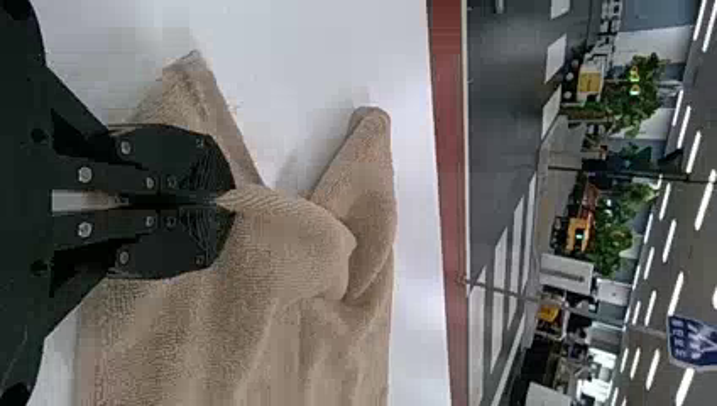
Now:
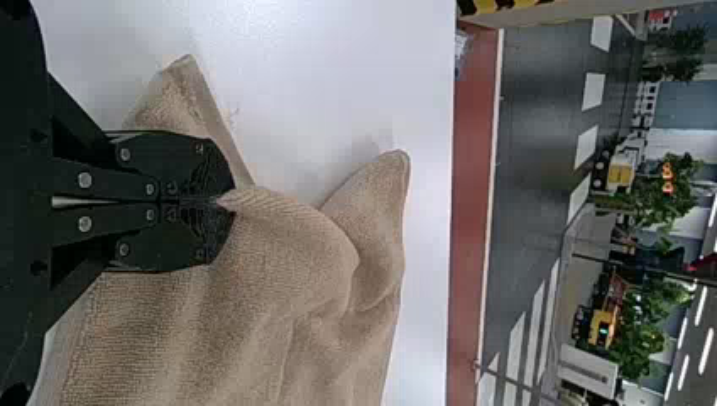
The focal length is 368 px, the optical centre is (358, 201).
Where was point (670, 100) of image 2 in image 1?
[636, 1]
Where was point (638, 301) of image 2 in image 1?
[608, 206]
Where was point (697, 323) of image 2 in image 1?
[661, 218]
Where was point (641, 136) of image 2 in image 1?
[609, 41]
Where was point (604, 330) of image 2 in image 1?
[580, 235]
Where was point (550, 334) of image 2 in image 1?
[531, 247]
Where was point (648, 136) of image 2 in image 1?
[616, 40]
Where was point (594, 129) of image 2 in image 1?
[562, 39]
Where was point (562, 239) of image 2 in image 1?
[537, 154]
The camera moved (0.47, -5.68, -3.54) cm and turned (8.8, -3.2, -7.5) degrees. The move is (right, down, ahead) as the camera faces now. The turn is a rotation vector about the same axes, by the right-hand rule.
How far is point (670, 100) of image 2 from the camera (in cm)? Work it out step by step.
In image 1: (636, 1)
Lens distortion: small
Without the rotation = (636, 1) rotated by (-8.8, 3.2, 7.5) degrees = (671, 99)
Disparity in x = 671 - 670 = 1 px, too small to triangulate
Depth by eye ~ 922.8 cm
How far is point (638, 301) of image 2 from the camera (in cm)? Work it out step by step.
In image 1: (608, 206)
Lens distortion: small
Without the rotation = (608, 206) rotated by (-8.8, 3.2, 7.5) degrees = (638, 301)
Disparity in x = 638 - 638 = 0 px, too small to triangulate
Depth by eye ~ 861.3 cm
